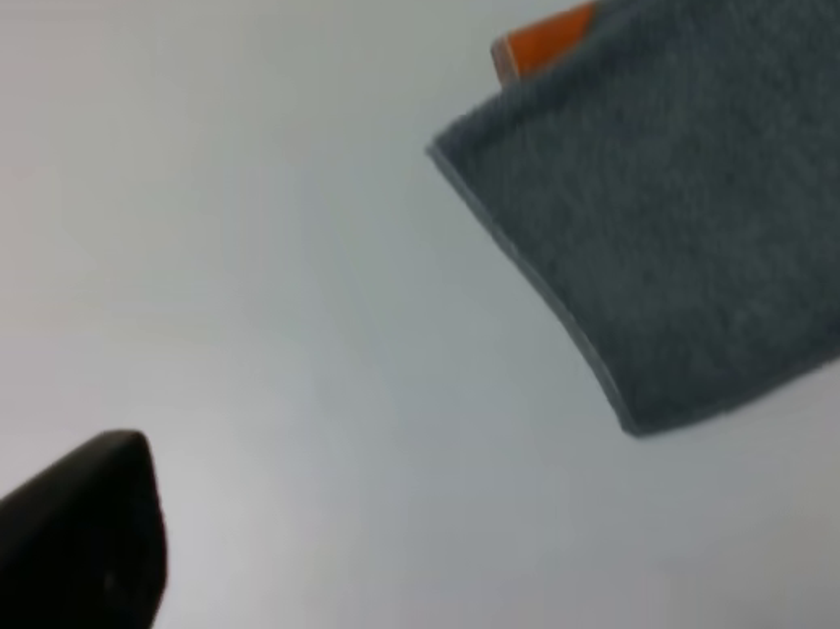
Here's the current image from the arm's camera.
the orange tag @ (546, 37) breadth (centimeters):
1.7
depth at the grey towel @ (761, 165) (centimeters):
36.2
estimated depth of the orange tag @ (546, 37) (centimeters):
37.5
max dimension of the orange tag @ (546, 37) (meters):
0.040
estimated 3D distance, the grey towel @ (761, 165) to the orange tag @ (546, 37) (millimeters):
94
